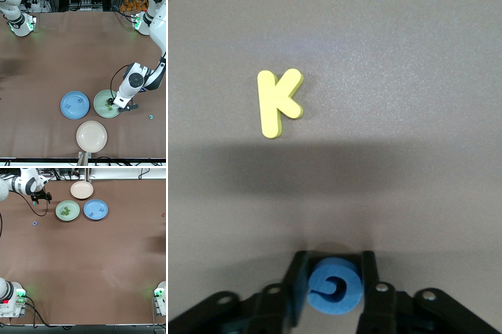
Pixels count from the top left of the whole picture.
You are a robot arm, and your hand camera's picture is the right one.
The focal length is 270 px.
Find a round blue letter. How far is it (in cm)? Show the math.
Location: (333, 284)
Opposite edges: (334, 314), (337, 257)
Apparent span = √((337 − 334)² + (314 − 257)²) = 57 px
Actual span ≈ 3.3 cm
Distance = focal length × actual span / apparent span = 270 × 3.3 / 57 = 15.6 cm
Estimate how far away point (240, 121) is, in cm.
14.1
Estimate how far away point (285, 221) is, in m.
0.15
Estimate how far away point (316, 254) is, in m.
0.15
